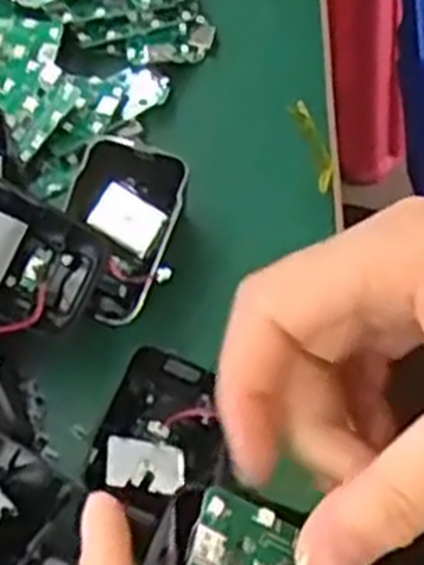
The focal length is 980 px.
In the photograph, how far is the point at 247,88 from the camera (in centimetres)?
44.8

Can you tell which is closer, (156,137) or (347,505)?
(347,505)

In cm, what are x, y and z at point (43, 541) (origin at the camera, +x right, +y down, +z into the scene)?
(-5.2, 8.0, 32.5)

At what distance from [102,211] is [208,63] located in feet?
0.342

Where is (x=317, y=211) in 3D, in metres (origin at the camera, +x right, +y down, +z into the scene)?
(0.045, -0.030, 0.417)

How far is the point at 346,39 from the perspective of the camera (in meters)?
1.118

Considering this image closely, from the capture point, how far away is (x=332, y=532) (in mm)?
232

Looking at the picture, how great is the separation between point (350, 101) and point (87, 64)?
0.789 m

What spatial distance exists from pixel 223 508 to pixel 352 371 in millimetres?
67

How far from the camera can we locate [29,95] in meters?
0.429

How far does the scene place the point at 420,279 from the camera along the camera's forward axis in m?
0.228

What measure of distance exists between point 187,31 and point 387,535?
0.296m

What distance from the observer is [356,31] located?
1.106 metres

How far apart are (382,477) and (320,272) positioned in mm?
49

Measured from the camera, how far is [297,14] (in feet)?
1.529

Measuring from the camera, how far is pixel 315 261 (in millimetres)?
236

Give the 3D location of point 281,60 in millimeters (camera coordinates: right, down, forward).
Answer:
(32, -105, 453)

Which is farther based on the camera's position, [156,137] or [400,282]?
[156,137]

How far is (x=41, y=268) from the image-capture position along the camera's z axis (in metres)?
0.375

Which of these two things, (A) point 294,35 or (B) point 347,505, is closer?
(B) point 347,505

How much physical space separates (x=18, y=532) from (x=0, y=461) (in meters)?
0.032
